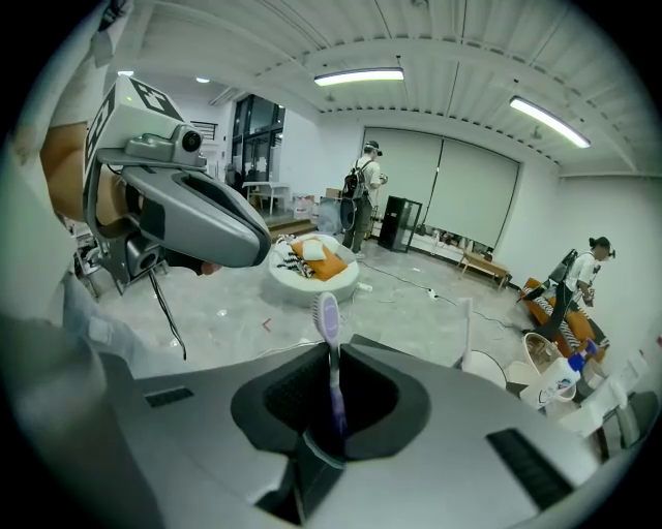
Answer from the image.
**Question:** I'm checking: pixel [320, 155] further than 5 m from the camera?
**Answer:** no

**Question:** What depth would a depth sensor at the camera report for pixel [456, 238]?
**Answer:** 3.05 m

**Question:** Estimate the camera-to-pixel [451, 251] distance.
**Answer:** 3.05 m

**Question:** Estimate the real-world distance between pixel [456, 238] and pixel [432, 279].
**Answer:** 1.69 m

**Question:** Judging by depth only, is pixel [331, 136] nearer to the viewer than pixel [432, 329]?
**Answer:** no

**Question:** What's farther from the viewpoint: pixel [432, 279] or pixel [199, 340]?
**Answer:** pixel [432, 279]

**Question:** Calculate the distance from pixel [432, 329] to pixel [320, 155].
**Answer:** 4.47 m

